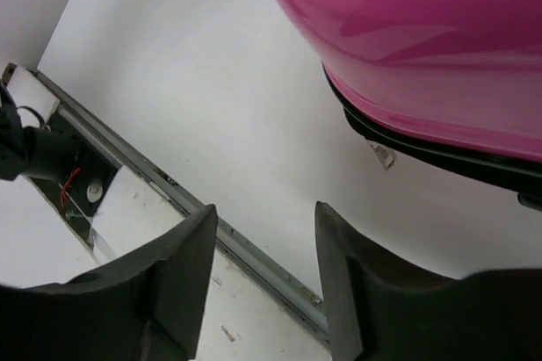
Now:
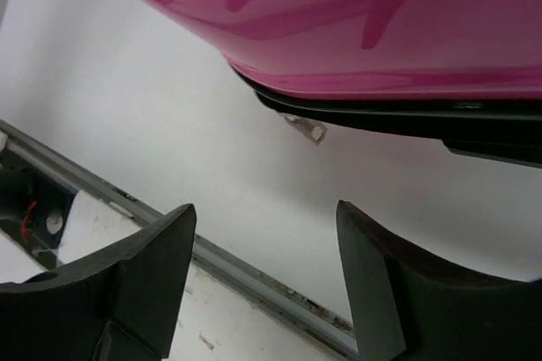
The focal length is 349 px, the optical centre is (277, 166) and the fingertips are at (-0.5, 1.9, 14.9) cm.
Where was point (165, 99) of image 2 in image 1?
[223, 94]
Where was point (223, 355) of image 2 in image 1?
[242, 349]
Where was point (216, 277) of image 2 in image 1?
[246, 273]
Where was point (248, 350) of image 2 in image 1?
[267, 349]
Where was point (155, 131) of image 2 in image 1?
[207, 123]
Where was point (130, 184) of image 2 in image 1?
[173, 169]
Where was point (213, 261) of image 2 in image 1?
[245, 258]
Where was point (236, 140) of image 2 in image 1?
[289, 147]
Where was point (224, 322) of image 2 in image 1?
[248, 318]
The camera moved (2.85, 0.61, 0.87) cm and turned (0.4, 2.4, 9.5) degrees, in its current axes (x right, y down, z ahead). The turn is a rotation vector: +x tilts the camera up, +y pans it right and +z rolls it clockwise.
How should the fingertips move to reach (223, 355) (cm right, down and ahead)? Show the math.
Match in image 1: (242, 349)
Lens distortion: small
Corrected for the turn = (242, 349) rotated by (-0.4, -2.4, -9.5) degrees = (258, 357)
Parallax in x = 258 - 223 = 35 px
Pixels from centre = 258 - 277 = -19 px
Depth = (focal length · move right - pixels from centre · move ahead) / parallax = (349 · 2.85 - (-19) · 0.87) / 35 = (994.65 - (-16.53)) / 35 = 1011.18 / 35 = 28.9 cm
Right of the camera ≈ -4.5 cm
Down from the camera ≈ 15.8 cm
From the fingertips = (right, down, depth) - fingertips = (-4.5, 15.8, 28.9) - (-0.5, 1.9, 14.9) = (-4.0, 13.9, 14.0) cm
Between the fingers? no
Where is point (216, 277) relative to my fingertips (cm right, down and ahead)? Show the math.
Match in image 1: (246, 273)
Lens distortion: small
Corrected for the turn = (246, 273) rotated by (-0.4, -2.4, -9.5) degrees = (250, 281)
Parallax in x = 250 - 216 = 34 px
Pixels from centre = 250 - 277 = -27 px
Depth = (focal length · move right - pixels from centre · move ahead) / parallax = (349 · 2.85 - (-27) · 0.87) / 34 = (994.65 - (-23.49)) / 34 = 1018.14 / 34 = 29.9 cm
Right of the camera = (x - centre x) · depth / focal length = (216 - 277) · 29.9 / 349 = -5.2 cm
Down from the camera = (y - centre y) · depth / focal length = (277 - 166) · 29.9 / 349 = 9.5 cm
From the fingertips = (right, down, depth) - fingertips = (-5.2, 9.5, 29.9) - (-0.5, 1.9, 14.9) = (-4.7, 7.6, 15.0) cm
Between the fingers? no
